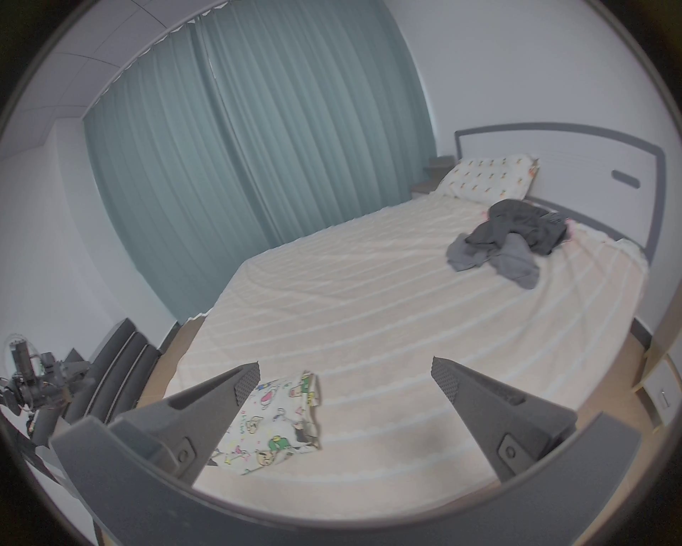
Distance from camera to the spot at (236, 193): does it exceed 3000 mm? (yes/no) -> No
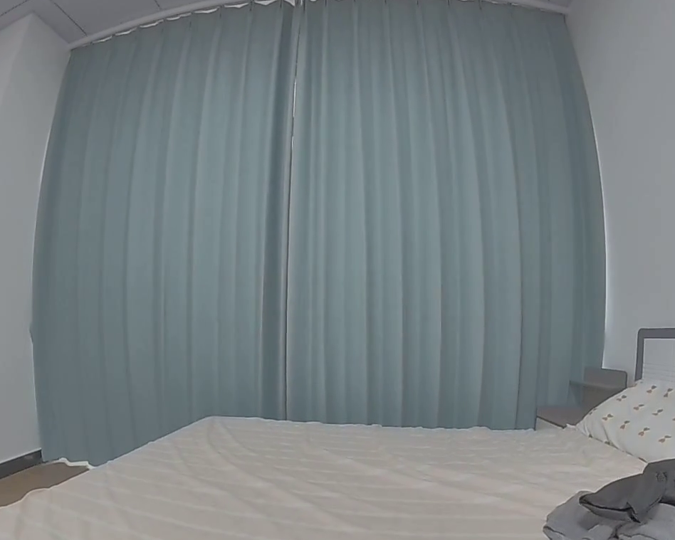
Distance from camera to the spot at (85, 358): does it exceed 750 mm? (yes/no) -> Yes
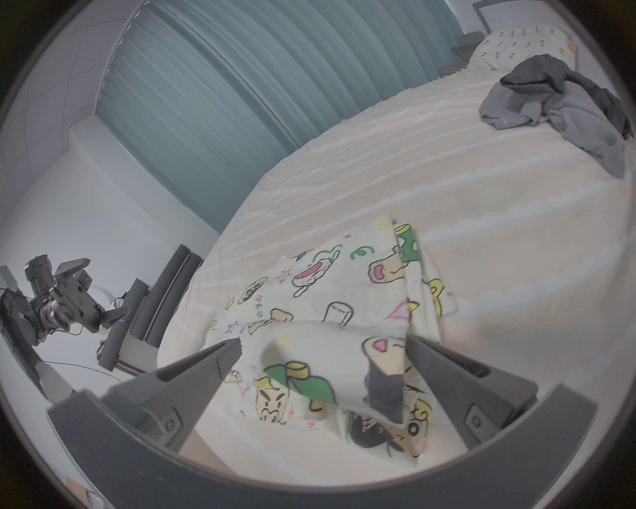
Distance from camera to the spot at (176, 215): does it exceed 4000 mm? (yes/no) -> No
